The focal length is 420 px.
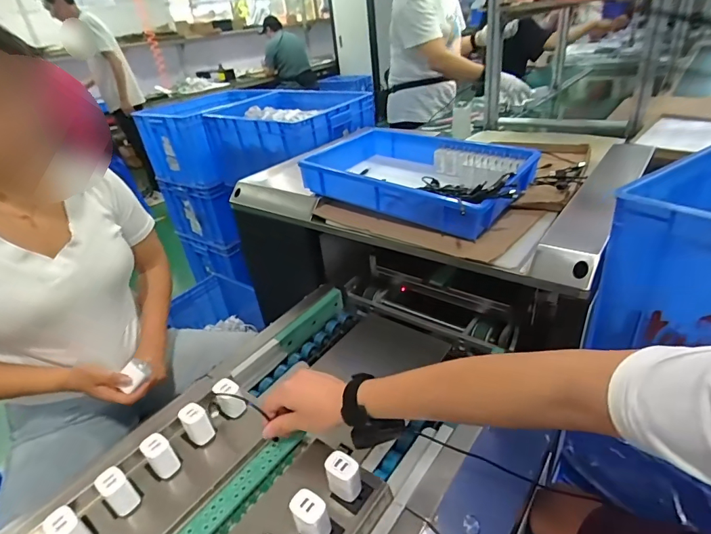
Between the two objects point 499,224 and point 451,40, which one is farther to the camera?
point 451,40

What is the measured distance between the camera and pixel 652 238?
0.55m

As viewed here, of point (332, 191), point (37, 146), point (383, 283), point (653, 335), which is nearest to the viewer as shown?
point (653, 335)

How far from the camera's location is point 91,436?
777mm

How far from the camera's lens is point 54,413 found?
78.4 centimetres

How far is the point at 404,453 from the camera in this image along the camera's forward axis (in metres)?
0.61

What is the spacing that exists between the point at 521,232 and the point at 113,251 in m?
0.76

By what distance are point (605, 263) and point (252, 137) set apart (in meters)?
1.20

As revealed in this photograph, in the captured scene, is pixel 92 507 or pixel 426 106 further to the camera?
pixel 426 106

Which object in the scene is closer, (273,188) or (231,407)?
(231,407)

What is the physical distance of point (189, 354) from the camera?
100.0cm

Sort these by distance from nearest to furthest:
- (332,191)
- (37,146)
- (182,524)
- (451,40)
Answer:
(182,524) → (37,146) → (332,191) → (451,40)

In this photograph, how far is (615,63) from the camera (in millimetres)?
2281

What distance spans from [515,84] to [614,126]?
1.721 ft

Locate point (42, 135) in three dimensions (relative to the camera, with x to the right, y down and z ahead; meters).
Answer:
(-0.503, -0.211, 0.667)

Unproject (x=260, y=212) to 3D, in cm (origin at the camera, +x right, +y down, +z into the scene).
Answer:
(-23.2, -13.3, 101.4)

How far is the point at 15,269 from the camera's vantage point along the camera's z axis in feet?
2.17

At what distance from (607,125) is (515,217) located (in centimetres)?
69.7

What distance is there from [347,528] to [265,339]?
42.2 centimetres

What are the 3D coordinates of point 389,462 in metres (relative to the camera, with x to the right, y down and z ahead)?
(0.049, 0.288, 0.613)

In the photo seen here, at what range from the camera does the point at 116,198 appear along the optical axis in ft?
2.69

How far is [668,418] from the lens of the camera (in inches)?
12.15

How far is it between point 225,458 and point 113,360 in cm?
36.4
